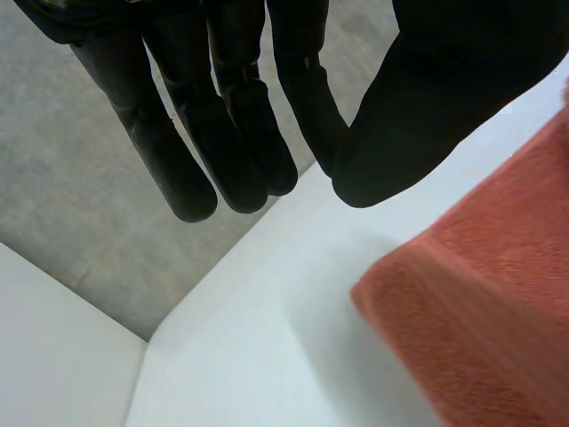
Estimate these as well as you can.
The distance separating the spot at 95,258 and the towel at 480,303 is roughly 53 cm.
Of the spot at 95,258 and the towel at 480,303, the lower depth value goes to the towel at 480,303.
Relative to the camera, the spot at 132,379 sits at a depth of 46 cm.
As far as I can tell, the spot at 92,110 is 49 cm from the camera.
